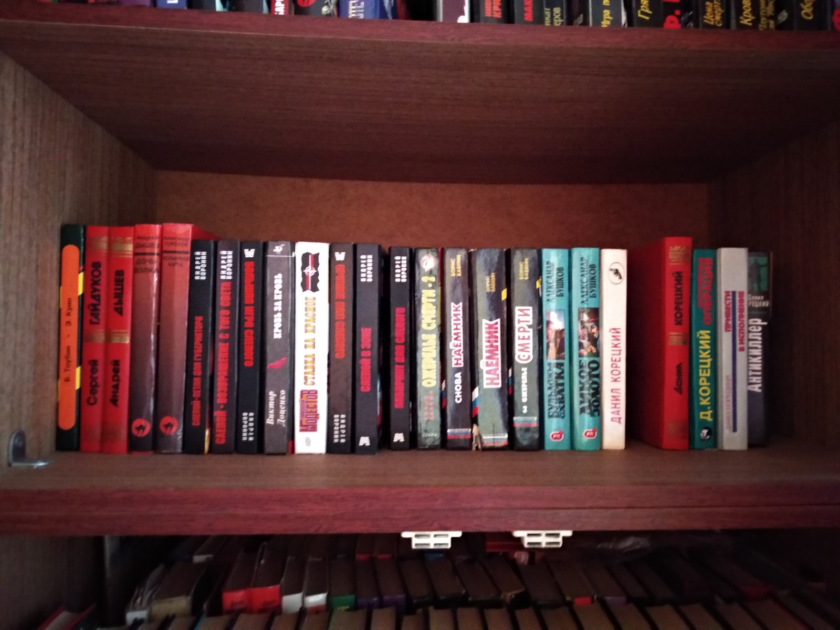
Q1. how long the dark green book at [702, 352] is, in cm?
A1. Approx. 19.3 centimetres.

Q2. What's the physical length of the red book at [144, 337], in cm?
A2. Approx. 21.3 centimetres.

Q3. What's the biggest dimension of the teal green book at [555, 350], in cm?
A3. Approx. 19.5 centimetres.

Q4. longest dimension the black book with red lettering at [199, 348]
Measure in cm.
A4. Approx. 20.1 centimetres.

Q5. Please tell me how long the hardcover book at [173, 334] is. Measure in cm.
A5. Approx. 21.5 centimetres.

